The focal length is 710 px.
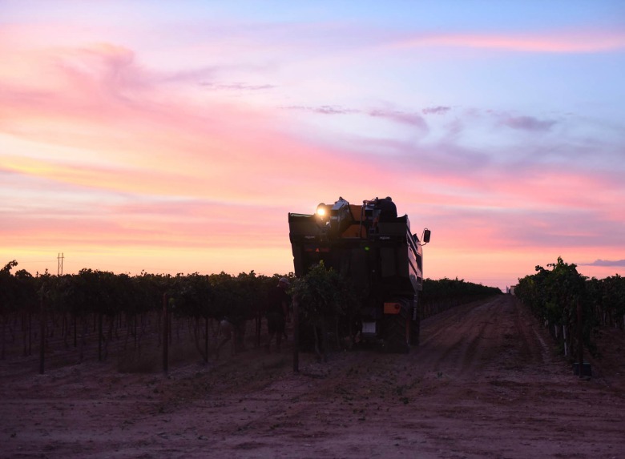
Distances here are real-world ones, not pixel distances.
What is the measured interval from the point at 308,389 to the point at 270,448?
6.26m

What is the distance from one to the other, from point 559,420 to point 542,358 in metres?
11.7

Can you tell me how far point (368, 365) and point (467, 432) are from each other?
30.6 feet

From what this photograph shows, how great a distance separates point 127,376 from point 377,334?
8136mm

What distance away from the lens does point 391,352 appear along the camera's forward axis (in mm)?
23141

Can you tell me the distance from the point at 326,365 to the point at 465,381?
435cm

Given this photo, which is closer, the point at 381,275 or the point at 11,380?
the point at 11,380

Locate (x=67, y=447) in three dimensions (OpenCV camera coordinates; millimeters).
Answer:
(-3461, 3082, 10016)

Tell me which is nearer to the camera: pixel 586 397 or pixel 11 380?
pixel 586 397

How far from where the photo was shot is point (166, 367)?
1878 cm

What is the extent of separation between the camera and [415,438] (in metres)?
10.4

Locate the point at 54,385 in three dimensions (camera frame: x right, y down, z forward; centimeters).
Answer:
(-641, 389, 1762)

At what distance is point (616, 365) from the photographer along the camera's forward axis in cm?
2072

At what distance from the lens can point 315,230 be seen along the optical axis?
22.0m

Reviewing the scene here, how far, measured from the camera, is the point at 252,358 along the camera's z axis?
885 inches

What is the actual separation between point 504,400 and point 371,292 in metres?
8.67

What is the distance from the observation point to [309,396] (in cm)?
1495

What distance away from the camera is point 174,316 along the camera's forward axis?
74.3 feet

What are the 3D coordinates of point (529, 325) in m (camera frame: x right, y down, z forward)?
(13.59, 6.03, 44.41)

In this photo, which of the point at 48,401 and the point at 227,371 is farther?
the point at 227,371

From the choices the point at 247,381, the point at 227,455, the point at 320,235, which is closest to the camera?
the point at 227,455

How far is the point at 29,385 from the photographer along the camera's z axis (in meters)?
17.8

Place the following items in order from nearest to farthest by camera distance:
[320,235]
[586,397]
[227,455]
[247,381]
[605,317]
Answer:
[227,455] → [586,397] → [247,381] → [320,235] → [605,317]
